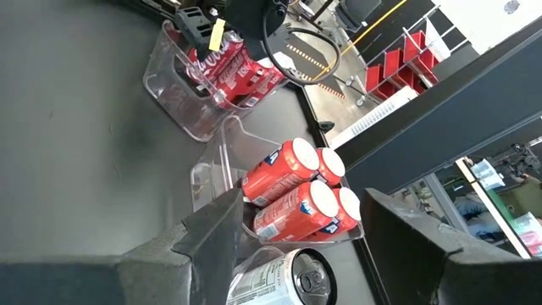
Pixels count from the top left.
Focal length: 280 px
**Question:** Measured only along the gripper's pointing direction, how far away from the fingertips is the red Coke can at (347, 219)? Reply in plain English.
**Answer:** I'd say 23.9 cm.

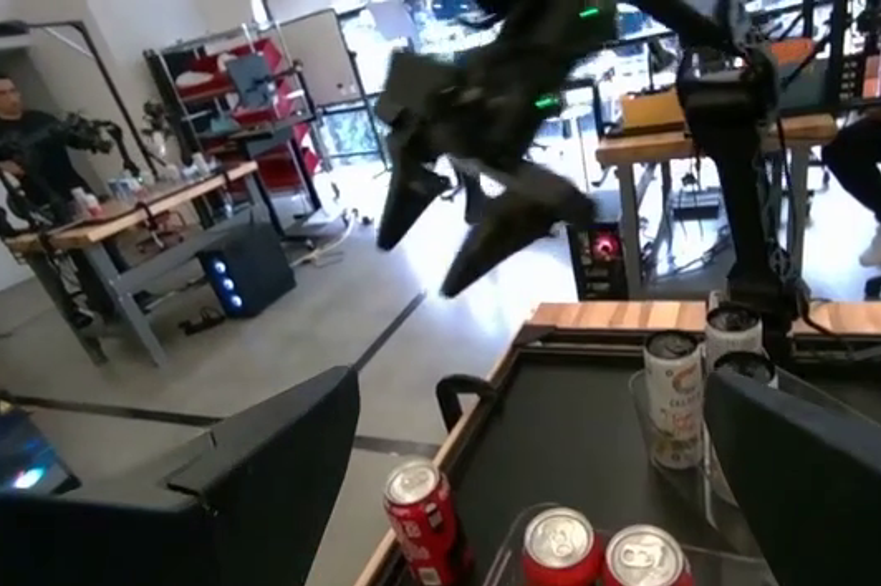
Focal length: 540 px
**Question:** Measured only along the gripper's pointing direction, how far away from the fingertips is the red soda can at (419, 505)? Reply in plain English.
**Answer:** I'd say 30.3 cm.

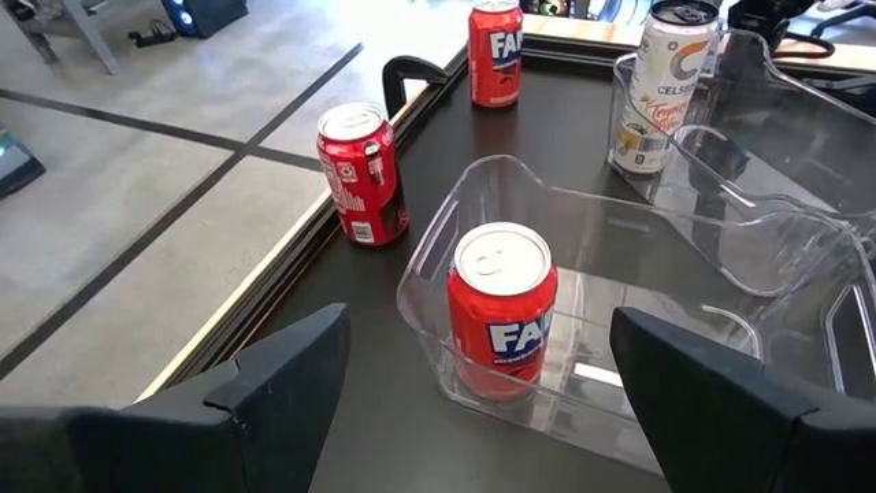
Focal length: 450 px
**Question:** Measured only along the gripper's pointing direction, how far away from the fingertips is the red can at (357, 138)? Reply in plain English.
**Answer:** I'd say 26.4 cm.

